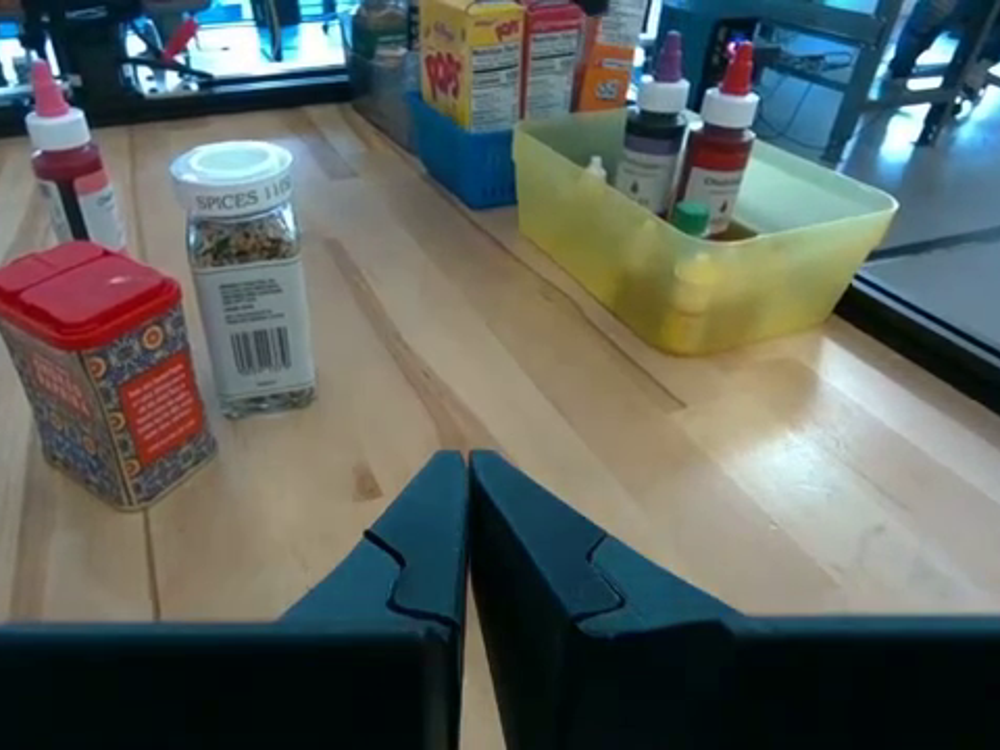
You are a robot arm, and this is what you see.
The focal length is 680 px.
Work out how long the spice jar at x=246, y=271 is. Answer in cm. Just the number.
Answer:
11.2
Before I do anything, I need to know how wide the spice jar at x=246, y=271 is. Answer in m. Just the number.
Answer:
0.041
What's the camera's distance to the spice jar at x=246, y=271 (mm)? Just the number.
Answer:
257
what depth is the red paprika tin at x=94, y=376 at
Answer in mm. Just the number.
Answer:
219
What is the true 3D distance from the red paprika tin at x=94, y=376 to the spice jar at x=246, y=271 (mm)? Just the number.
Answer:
68
